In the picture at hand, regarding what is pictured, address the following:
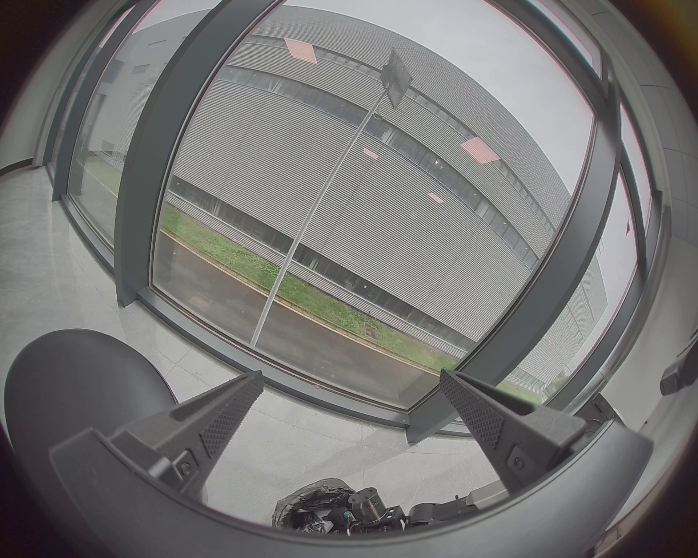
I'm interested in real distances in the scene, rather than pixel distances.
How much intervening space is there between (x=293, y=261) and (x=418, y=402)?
84.8 centimetres

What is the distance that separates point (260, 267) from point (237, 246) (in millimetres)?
104

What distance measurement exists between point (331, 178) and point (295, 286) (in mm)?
355

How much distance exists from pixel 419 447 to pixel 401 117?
1311 millimetres

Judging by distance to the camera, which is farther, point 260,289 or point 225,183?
point 260,289

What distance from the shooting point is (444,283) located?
586 mm

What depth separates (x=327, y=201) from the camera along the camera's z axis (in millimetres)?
506

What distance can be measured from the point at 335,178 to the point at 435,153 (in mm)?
297

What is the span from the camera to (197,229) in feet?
1.724

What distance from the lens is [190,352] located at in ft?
1.878

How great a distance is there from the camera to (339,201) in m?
0.507

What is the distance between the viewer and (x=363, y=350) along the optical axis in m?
0.704

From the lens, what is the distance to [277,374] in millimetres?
688

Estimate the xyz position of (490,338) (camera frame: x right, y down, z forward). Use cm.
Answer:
(56.4, 23.4, 62.7)

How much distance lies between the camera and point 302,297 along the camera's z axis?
2.046ft

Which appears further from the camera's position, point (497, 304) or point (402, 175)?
point (497, 304)

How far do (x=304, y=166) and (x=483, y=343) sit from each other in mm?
899

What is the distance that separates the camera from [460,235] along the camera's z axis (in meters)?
0.529

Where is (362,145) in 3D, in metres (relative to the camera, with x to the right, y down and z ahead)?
(0.035, -0.369, 0.448)

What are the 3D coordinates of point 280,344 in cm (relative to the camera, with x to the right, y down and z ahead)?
(-27.2, 25.8, 70.1)
